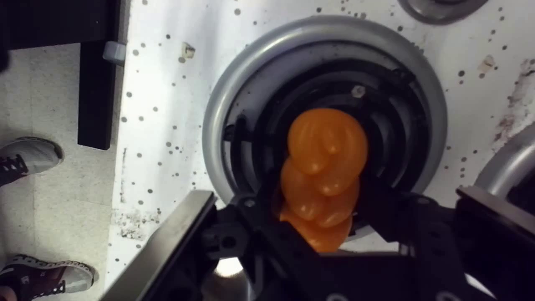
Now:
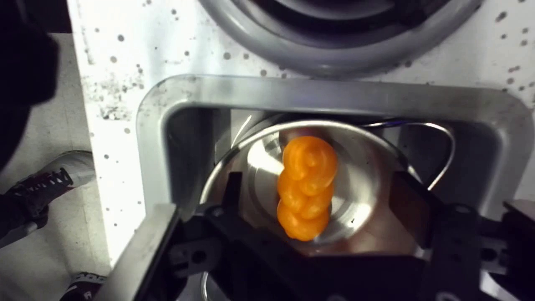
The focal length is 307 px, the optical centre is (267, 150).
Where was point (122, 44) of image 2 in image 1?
[150, 195]
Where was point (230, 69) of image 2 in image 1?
hidden
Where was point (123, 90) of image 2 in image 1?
[143, 221]
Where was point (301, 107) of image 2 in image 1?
hidden
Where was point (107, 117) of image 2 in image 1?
[125, 235]
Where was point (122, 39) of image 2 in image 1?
[150, 192]
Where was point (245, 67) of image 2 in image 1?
hidden
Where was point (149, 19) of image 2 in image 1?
[174, 184]
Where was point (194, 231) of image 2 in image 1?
on the gripper
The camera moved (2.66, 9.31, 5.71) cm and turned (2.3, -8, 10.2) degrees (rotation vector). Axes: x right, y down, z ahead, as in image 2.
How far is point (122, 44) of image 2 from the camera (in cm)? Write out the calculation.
Match in image 1: (150, 195)
Lens distortion: small
Without the rotation = (150, 195) rotated by (-2.3, 8, -10.2) degrees = (206, 221)
Disparity in y = 221 - 44 = 177 px
Pixels from centre = 221 - 150 = 71 px
Depth = (focal length * move down - pixels from centre * move ahead) / disparity = (307 * 9.31 - 71 * 5.71) / 177 = (2858.17 - 405.41) / 177 = 2452.76 / 177 = 13.9 cm
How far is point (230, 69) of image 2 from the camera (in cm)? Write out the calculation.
Match in image 1: hidden, so can't triangulate
Estimated depth ~ 14.0 cm
